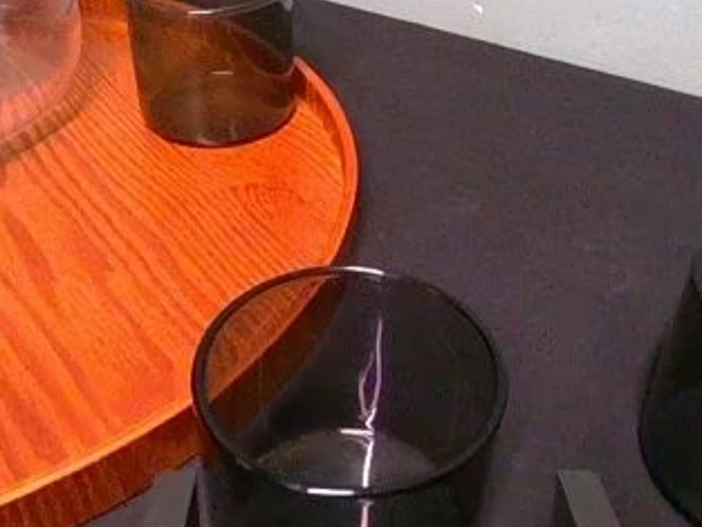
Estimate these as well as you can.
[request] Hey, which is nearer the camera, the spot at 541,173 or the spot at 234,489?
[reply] The spot at 234,489.
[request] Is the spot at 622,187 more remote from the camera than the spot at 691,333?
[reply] Yes.
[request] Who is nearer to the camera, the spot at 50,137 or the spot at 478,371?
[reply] The spot at 478,371.
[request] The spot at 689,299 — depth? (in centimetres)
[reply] 20.9 cm.
